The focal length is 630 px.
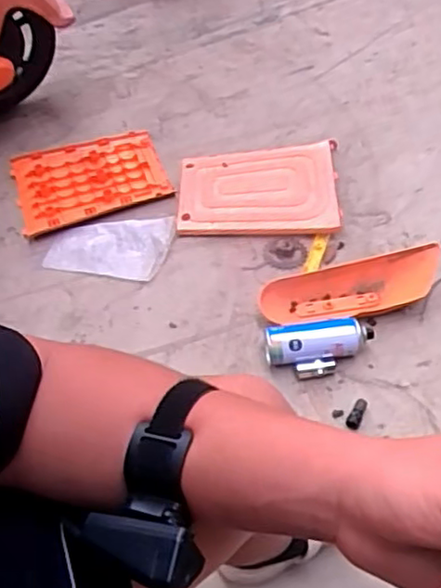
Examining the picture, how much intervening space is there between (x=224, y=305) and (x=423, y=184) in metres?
0.567

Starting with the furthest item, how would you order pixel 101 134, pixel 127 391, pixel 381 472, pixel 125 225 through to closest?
1. pixel 101 134
2. pixel 125 225
3. pixel 127 391
4. pixel 381 472

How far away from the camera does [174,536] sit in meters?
0.343

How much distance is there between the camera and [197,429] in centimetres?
36.5

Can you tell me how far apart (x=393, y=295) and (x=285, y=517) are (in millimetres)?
922

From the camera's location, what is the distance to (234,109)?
1.630 m

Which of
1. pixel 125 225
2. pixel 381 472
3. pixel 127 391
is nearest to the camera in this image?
pixel 381 472

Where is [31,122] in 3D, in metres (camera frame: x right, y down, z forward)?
(-0.489, -0.441, 1.640)

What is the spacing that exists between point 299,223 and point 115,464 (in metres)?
1.021

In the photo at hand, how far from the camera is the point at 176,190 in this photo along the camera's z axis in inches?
56.40

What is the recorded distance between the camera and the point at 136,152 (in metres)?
1.508

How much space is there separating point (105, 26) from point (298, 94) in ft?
2.076

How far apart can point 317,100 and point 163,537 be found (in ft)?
4.853

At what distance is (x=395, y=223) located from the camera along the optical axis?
1366 millimetres

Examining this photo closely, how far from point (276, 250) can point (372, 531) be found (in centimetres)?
104.0

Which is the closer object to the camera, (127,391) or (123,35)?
(127,391)

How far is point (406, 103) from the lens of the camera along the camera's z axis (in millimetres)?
1659

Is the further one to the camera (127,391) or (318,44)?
(318,44)

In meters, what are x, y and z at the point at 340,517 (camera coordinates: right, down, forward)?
(0.060, 0.112, 0.316)

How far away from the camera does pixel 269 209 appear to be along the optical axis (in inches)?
53.77

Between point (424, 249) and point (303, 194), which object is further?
point (303, 194)

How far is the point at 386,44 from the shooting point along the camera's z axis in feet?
5.977

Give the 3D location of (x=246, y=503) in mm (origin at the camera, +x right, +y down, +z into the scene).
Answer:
(14, 115, 346)
